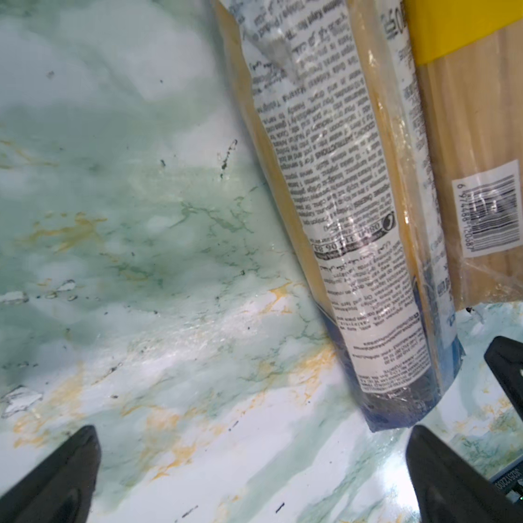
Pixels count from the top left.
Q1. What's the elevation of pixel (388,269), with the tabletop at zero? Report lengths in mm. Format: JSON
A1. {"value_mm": 33}

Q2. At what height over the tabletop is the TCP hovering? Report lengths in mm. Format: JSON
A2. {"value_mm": 52}

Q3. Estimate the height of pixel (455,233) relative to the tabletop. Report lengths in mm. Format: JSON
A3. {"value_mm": 32}

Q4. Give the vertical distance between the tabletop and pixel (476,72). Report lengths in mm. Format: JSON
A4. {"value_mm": 42}

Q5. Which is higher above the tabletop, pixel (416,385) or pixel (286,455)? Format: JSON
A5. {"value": "pixel (416,385)"}

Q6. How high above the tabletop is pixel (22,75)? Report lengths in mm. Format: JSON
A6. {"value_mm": 0}

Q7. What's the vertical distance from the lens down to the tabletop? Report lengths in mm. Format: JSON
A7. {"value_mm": 122}

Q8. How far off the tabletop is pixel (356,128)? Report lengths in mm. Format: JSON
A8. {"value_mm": 35}

